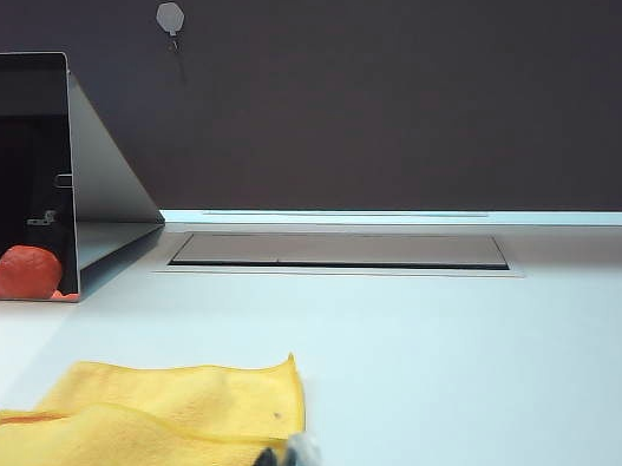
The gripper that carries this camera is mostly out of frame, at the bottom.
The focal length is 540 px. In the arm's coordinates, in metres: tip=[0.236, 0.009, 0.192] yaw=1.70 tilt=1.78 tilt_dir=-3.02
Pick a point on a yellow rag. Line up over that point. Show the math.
Yellow rag: pixel (125, 451)
Where the gripper would land: below the image
Error right in the image ≈ -0.113 m
Error up in the image ≈ 0.168 m
Image right, in the arm's axes = (cos(yaw), sin(yaw)) = (cos(1.70), sin(1.70)) = (-0.129, 0.992)
Image up, in the arm's axes = (-sin(yaw), cos(yaw)) = (-0.992, -0.129)
Move = error right * image right + error up * image up = -0.113 * (-0.129, 0.992) + 0.168 * (-0.992, -0.129) = (-0.152, -0.134) m
Target = tip + move = (0.236, 0.009) + (-0.152, -0.134) = (0.084, -0.125) m
Distance to move = sqrt((-0.152)^2 + (-0.134)^2) = 0.203 m
Lined up to begin with (within 0.02 m)? 0.203 >= 0.02, so no
